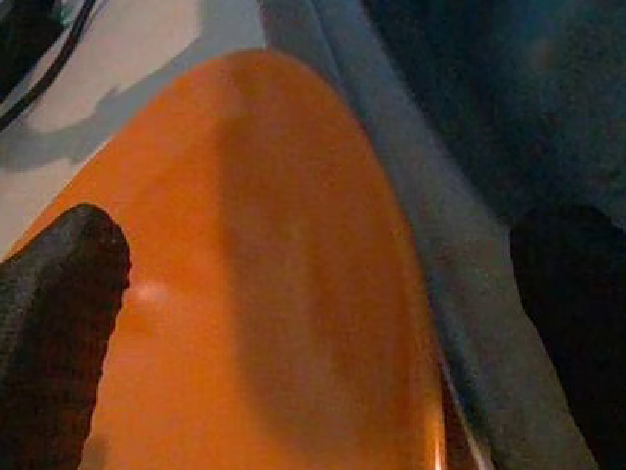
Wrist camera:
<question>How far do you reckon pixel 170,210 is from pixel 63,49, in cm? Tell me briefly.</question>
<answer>About 23.2 cm.</answer>
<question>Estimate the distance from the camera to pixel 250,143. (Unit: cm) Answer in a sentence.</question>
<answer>It's roughly 16.6 cm from the lens.</answer>
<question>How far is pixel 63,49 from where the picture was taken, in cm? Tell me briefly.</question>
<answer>36.0 cm, roughly.</answer>
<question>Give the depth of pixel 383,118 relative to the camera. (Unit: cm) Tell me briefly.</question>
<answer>Close to 16.5 cm.</answer>
